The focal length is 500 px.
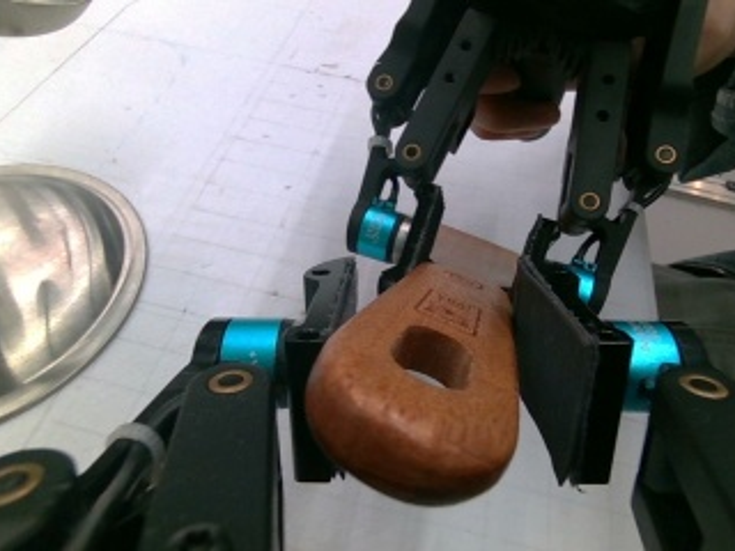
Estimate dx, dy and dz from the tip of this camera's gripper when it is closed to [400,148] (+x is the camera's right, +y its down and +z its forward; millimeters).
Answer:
(-5, -42, 22)

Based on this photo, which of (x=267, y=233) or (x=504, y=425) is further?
(x=267, y=233)

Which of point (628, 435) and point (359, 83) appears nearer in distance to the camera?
point (628, 435)

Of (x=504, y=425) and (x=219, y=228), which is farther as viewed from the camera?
(x=219, y=228)

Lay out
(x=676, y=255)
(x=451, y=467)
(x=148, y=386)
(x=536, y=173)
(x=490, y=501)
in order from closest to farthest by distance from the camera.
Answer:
(x=451, y=467), (x=490, y=501), (x=148, y=386), (x=536, y=173), (x=676, y=255)

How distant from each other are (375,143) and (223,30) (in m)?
0.279

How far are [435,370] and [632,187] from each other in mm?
94

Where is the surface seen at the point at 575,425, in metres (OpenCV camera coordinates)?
(0.032, 0.023, 0.075)

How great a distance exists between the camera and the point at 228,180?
0.276 m

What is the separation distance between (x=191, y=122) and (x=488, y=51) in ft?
0.707

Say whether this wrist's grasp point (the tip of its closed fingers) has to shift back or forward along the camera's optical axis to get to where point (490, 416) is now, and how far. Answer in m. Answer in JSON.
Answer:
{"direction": "back", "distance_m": 0.050}

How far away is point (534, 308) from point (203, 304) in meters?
0.173

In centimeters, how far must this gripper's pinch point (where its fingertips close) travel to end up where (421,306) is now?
2.8

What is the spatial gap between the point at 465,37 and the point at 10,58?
331 mm

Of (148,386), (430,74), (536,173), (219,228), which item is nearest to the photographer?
(430,74)

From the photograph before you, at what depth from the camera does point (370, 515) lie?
18.1 cm

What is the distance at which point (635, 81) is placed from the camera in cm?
13.9

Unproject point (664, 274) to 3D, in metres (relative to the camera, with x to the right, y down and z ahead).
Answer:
(0.213, -0.001, 0.347)

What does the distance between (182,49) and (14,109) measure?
10.9cm

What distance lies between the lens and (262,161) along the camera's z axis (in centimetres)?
28.5

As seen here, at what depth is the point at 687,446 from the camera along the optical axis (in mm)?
59

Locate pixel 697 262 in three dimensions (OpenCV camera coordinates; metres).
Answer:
(0.258, -0.010, 0.378)

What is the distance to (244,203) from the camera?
0.875ft

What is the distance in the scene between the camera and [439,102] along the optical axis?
13.5 cm

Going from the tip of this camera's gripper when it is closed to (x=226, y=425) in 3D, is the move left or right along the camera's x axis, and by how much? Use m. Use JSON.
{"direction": "left", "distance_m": 0.032}

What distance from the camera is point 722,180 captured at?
120.0 cm

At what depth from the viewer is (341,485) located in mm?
187
